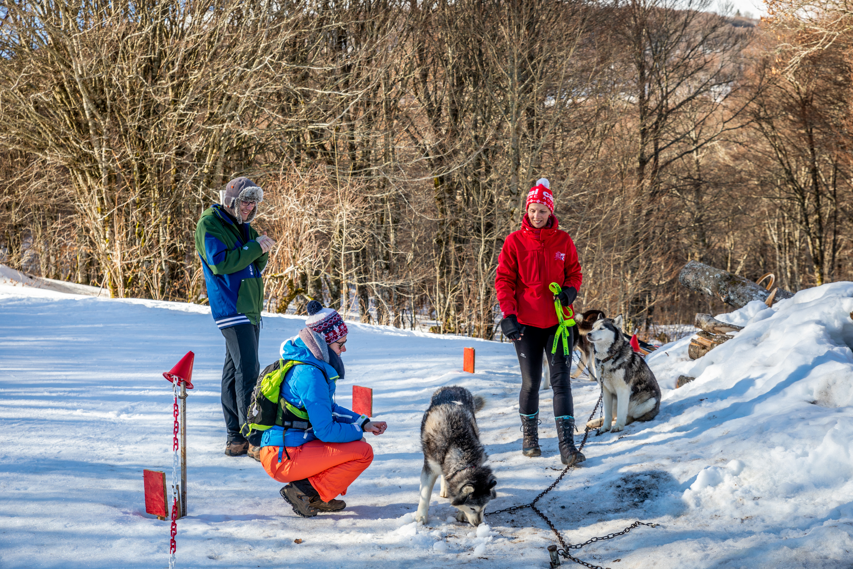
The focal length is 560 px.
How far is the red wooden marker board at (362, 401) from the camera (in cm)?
543.4
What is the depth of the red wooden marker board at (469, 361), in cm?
707.8
